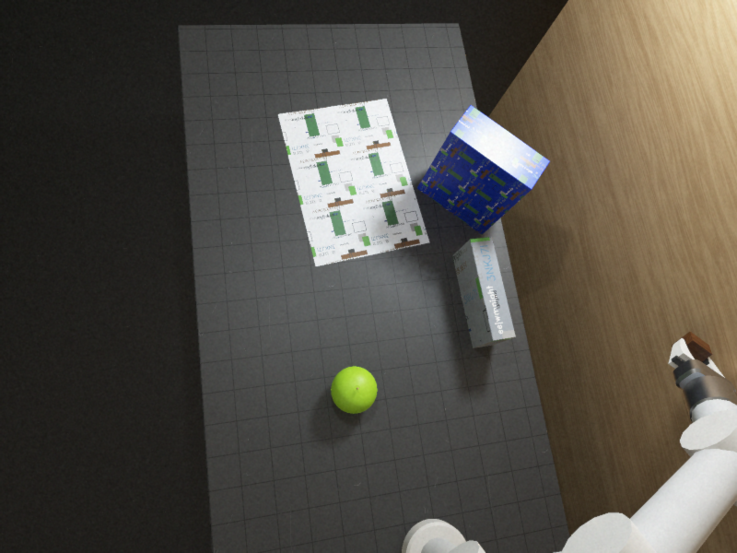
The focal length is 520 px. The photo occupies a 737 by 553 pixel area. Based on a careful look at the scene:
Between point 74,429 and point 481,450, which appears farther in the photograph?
point 74,429

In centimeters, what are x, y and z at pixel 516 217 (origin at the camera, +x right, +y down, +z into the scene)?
(39.3, -15.5, 138.5)

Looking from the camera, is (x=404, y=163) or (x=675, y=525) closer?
(x=675, y=525)

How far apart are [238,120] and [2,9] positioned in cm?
120.6

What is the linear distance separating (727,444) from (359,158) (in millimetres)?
694

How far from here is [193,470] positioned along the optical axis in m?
1.337

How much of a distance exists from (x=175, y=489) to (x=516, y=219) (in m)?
1.122

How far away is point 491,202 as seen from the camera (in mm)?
855

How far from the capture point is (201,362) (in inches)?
32.37

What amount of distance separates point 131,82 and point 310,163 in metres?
0.973

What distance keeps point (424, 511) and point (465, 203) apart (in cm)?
50.9

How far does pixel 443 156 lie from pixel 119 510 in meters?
1.157

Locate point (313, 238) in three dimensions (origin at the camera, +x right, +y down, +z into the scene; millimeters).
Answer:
(-95, -66, 905)

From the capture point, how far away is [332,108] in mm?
977

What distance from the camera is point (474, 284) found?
2.802ft

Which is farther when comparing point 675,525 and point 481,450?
point 481,450

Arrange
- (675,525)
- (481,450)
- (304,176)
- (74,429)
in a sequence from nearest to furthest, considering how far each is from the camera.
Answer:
(675,525), (481,450), (304,176), (74,429)

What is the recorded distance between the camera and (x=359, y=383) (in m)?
0.788

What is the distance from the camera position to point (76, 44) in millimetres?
1590

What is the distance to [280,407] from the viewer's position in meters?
0.824

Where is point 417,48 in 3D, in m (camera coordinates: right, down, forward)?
(0.099, -0.456, 1.043)

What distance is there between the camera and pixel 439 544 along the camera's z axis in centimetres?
74.3

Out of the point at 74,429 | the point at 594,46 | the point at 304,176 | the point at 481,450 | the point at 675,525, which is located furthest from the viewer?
the point at 74,429
